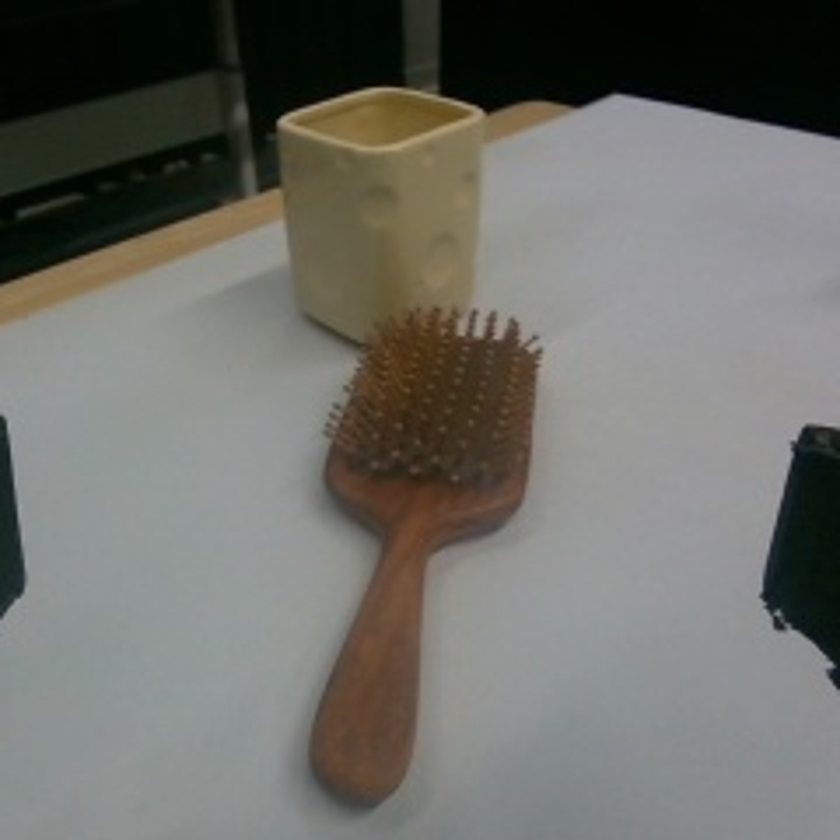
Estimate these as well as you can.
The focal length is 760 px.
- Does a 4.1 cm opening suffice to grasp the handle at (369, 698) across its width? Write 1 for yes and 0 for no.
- 1
